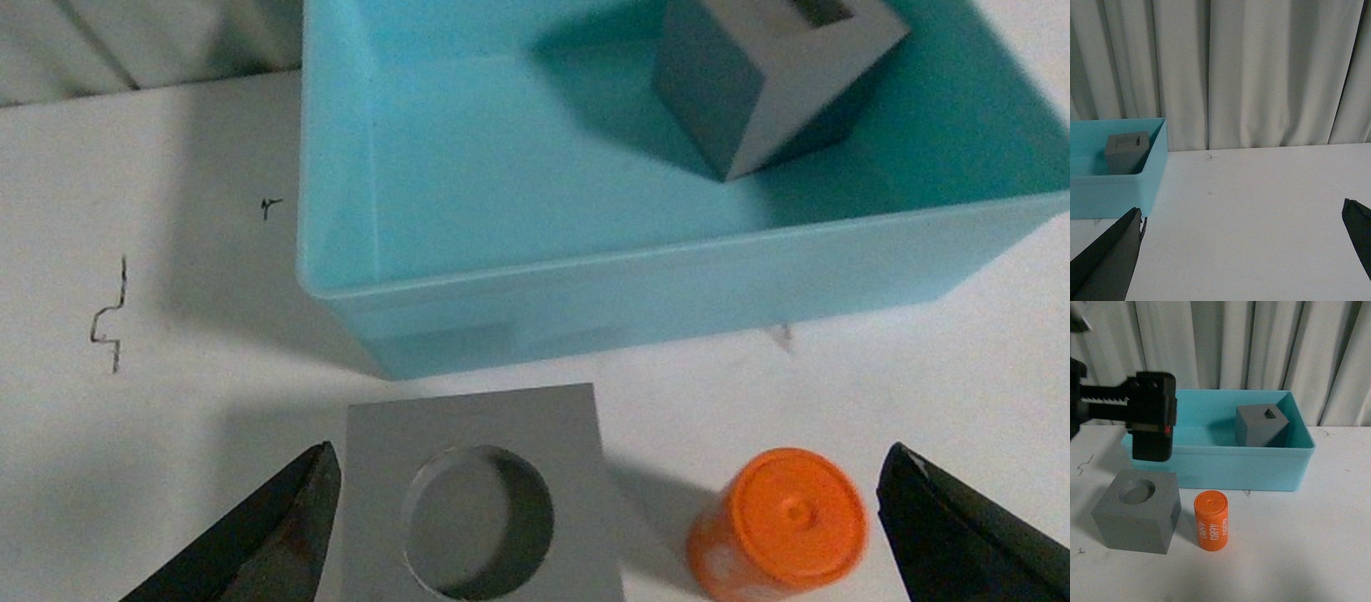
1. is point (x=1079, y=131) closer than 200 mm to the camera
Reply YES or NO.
NO
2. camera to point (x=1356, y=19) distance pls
498 mm
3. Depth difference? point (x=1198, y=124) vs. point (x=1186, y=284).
283 mm
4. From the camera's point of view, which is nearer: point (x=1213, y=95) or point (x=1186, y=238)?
Point (x=1186, y=238)
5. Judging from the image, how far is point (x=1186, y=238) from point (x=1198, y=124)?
303 mm
